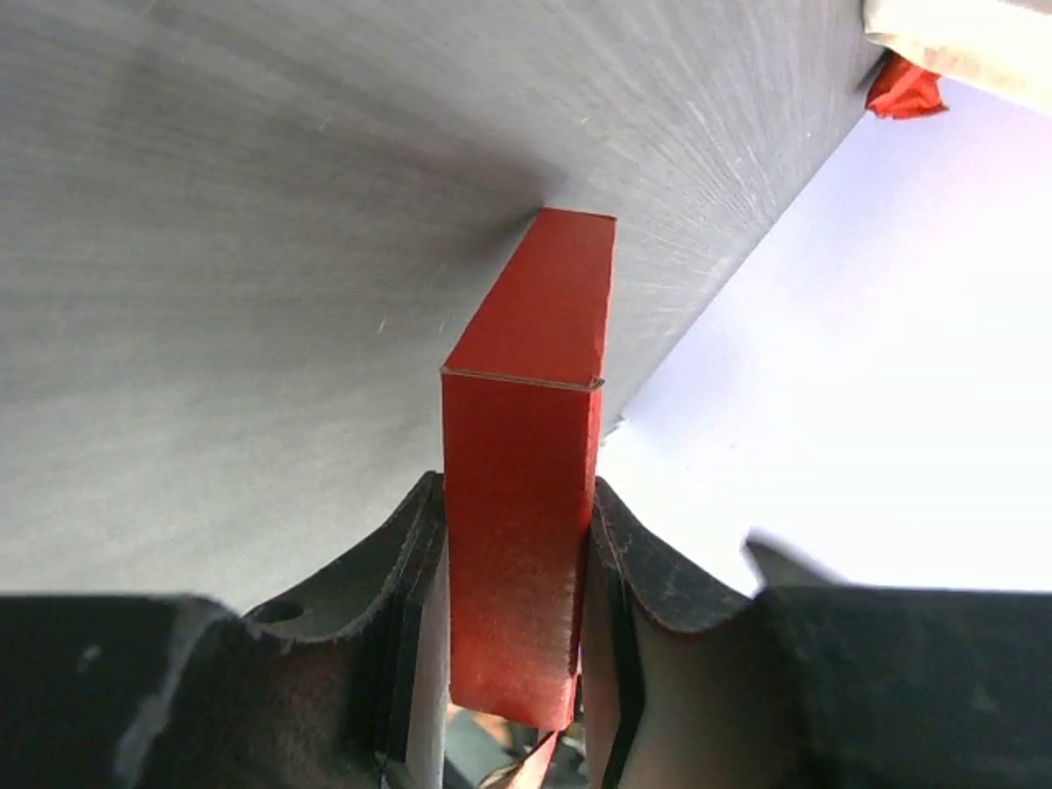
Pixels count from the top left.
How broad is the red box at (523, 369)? I'd estimate 0.025m.
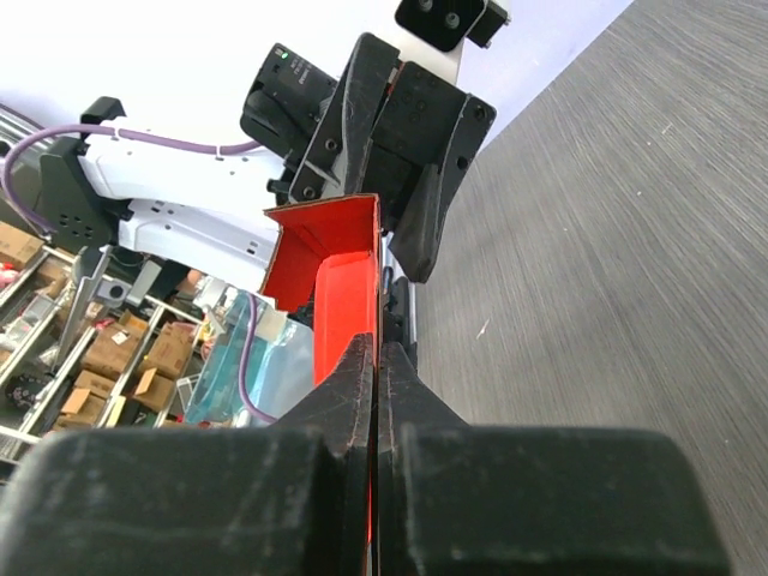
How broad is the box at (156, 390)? I'd estimate 0.275m.
